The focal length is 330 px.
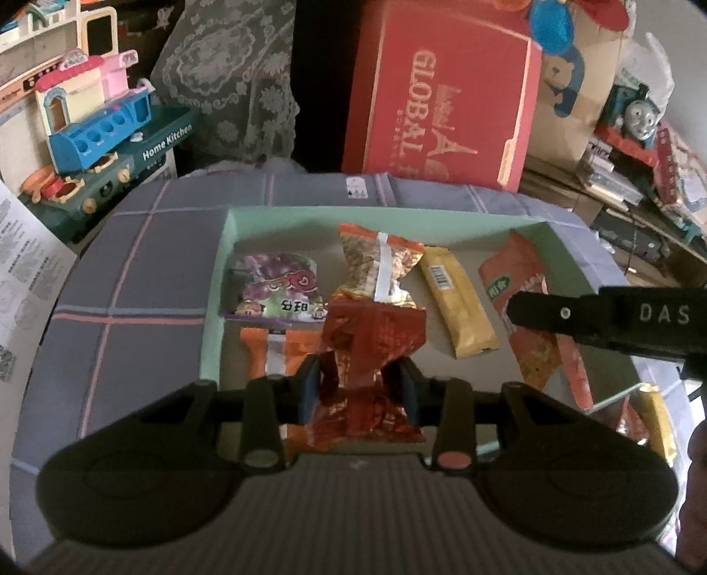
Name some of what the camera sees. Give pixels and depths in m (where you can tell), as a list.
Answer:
- clear-windowed nut bag [376, 261]
- pale green box [230, 230]: 0.293 m
- purple grape packet [274, 288]: 0.263 m
- orange-red bag [530, 345]: 0.149 m
- yellow bar [460, 305]: 0.306 m
- dark red crinkled packet [376, 336]: 0.149 m

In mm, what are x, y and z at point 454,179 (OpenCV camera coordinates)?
(178, -188, 560)

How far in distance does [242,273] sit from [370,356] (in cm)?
17.3

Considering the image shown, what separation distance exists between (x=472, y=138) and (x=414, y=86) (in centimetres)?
13.9

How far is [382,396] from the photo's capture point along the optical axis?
0.443 feet

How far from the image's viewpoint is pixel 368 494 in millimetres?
50

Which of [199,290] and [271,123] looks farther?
[271,123]

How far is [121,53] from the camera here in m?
0.475

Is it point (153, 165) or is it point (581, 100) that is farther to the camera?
point (153, 165)

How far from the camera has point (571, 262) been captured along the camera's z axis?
0.329m

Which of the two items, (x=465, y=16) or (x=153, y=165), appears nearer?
(x=465, y=16)

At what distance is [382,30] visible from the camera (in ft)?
1.414

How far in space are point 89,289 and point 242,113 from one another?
26.62 inches

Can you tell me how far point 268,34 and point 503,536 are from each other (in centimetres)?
98.2

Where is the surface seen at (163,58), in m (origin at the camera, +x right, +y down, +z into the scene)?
(-0.597, -0.695, 0.706)

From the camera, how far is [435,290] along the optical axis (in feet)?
1.041

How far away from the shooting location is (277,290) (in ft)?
0.859

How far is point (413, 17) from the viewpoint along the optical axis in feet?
1.366
